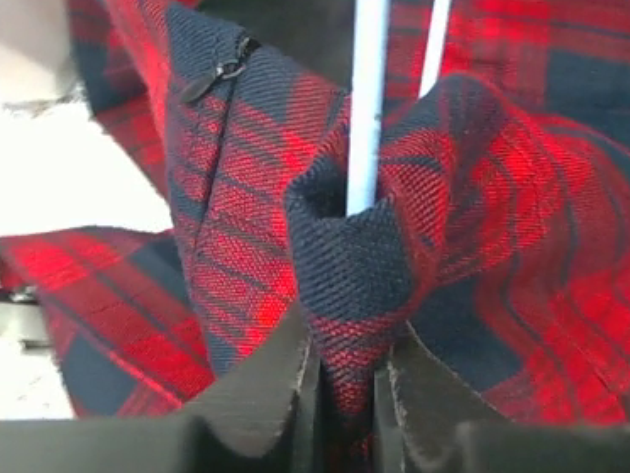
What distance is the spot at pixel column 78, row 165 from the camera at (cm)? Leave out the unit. 37
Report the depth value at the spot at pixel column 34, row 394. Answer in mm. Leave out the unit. 355
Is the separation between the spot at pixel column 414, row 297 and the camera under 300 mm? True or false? true
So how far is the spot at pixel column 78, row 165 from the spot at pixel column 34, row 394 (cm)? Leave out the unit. 12
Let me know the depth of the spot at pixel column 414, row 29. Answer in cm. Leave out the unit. 27
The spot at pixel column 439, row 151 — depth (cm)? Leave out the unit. 12
